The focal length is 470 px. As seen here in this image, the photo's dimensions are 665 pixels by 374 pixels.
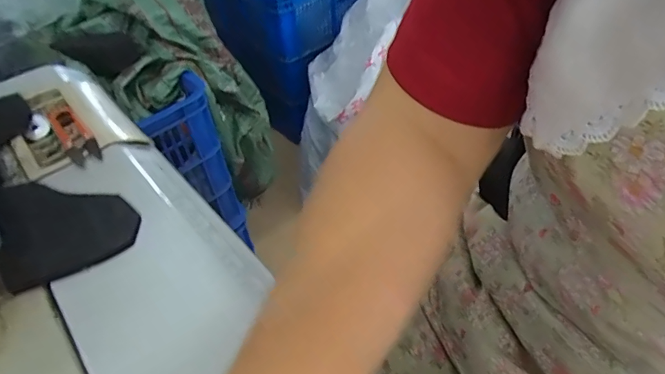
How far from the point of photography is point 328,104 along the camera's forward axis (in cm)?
110.5

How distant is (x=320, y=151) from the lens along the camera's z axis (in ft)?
3.820

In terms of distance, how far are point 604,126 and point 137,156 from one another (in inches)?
14.12

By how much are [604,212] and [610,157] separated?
0.096 feet

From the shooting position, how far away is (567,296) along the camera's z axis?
0.302 m

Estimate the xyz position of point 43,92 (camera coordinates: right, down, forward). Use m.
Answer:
(-0.308, -0.101, 0.499)

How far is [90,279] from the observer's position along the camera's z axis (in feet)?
1.029

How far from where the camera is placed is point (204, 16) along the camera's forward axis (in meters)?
0.859

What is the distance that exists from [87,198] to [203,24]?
1.898 ft

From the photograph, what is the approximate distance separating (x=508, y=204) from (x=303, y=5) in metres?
1.014

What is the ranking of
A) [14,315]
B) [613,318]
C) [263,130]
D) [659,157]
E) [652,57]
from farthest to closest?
[263,130] → [14,315] → [613,318] → [659,157] → [652,57]

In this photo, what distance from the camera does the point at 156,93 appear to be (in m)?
0.762

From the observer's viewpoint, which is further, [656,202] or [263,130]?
[263,130]

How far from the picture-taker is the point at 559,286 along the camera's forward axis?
30.9cm

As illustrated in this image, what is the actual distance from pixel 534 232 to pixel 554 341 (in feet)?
0.261

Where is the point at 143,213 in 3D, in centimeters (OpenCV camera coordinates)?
(-14.3, 2.0, 35.3)

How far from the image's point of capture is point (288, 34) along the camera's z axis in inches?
49.00

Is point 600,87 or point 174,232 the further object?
point 174,232

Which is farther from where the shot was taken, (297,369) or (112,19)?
(112,19)

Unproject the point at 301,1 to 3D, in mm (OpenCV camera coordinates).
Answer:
(-85, -499, 1261)

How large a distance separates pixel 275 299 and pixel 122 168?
24.2 cm

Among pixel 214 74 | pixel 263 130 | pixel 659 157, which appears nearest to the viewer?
pixel 659 157

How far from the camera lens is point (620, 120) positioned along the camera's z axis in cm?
18.8
